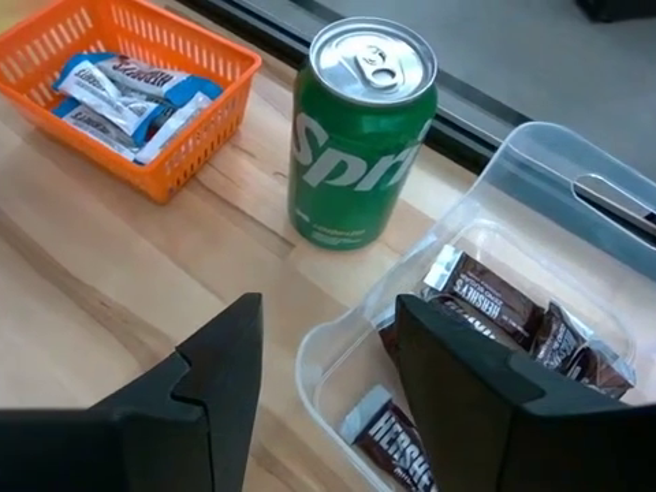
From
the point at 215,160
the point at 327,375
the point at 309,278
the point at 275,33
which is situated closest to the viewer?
the point at 327,375

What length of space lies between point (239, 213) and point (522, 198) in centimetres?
19.2

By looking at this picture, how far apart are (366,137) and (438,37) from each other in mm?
1744

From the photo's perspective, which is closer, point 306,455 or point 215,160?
point 306,455

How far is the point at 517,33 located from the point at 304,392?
1921 millimetres

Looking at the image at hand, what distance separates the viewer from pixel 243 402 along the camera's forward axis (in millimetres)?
83

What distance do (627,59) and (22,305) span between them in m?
2.109

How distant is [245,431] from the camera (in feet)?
0.276

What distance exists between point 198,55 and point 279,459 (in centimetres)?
25.9

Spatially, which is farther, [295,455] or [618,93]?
[618,93]

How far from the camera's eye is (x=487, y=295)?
26.0 centimetres

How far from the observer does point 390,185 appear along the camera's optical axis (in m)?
0.221

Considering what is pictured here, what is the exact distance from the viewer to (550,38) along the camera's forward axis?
1.759 m

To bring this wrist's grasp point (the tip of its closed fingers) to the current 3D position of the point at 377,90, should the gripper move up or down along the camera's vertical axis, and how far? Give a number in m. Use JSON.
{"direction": "up", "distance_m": 0.081}

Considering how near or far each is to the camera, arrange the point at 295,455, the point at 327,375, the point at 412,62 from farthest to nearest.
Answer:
1. the point at 327,375
2. the point at 295,455
3. the point at 412,62

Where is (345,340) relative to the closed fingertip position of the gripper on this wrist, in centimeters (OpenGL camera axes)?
(0.6, -3.6, -14.4)

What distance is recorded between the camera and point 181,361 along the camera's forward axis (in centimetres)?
7.0

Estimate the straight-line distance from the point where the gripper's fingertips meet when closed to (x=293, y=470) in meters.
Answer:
0.146

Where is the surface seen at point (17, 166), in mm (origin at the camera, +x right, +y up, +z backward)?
(-212, 54, -288)

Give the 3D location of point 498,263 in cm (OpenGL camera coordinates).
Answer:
(10.7, -1.1, -28.9)

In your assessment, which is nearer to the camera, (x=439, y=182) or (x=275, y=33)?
(x=439, y=182)

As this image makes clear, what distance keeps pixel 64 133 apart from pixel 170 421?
0.282m

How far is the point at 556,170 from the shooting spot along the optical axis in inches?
9.93

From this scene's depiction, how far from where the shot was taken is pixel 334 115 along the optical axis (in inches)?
7.23

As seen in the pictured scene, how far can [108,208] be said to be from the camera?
0.918 ft

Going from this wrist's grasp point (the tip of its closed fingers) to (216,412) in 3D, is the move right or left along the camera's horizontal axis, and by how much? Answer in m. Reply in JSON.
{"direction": "left", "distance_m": 0.019}

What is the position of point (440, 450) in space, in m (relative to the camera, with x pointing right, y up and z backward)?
(0.021, -0.038, -0.084)
